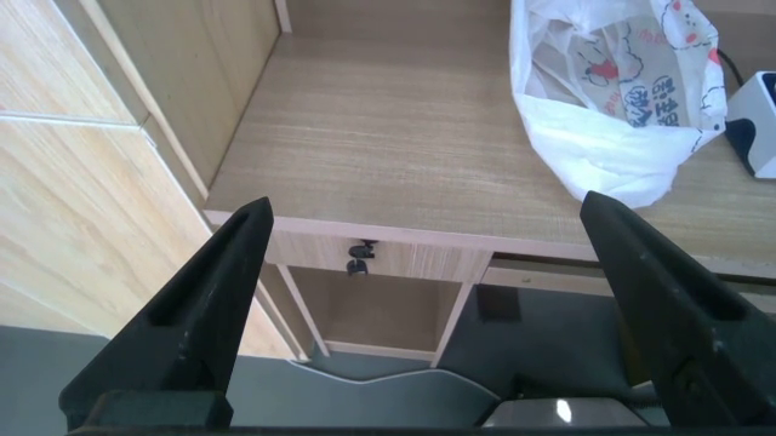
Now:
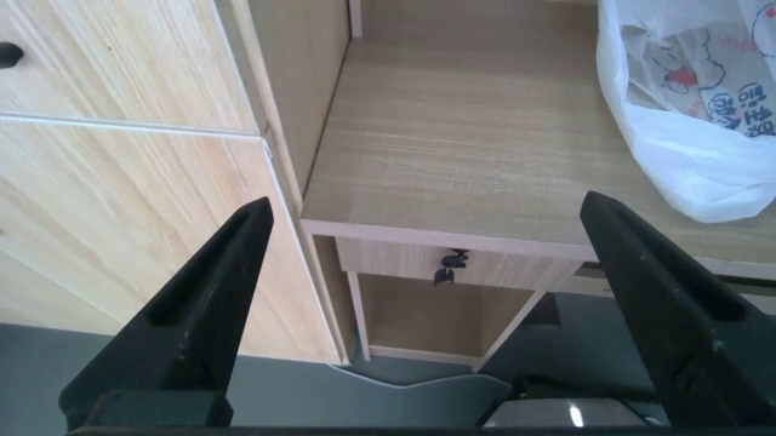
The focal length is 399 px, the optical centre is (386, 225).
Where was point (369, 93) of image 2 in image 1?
[290, 87]
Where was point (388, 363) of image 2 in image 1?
[346, 359]
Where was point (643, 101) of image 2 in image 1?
[561, 94]
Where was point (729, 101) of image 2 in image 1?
[644, 93]
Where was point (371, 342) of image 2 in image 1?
[326, 337]
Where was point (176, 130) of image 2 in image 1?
[56, 120]
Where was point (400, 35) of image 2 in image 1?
[330, 30]
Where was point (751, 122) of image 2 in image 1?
[660, 114]
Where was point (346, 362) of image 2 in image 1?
[303, 358]
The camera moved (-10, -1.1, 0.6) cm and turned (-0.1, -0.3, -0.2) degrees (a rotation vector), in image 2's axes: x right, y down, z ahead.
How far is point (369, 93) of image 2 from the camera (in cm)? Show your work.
Match in image 1: (290, 87)
Lens distortion: small
Corrected for the turn = (290, 87) rotated by (0.1, 0.3, 0.2) degrees = (293, 86)
Disparity in x = 293 - 369 = -76 px
Pixels from centre = 293 - 386 = -93 px
Depth = (focal length * move right - pixels from centre * move ahead) / disparity = (399 * (-10) - (-93) * 0.6) / (-76) = (-3990 - (-55.8)) / (-76) = -3934.2 / (-76) = 51.8 cm
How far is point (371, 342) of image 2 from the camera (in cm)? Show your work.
Match in image 1: (326, 337)
Lens distortion: small
Corrected for the turn = (326, 337) rotated by (0.1, 0.3, 0.2) degrees = (328, 336)
Disparity in x = 328 - 371 = -43 px
Pixels from centre = 328 - 386 = -58 px
Depth = (focal length * move right - pixels from centre * move ahead) / disparity = (399 * (-10) - (-58) * 0.6) / (-43) = (-3990 - (-34.8)) / (-43) = -3955.2 / (-43) = 92.0 cm
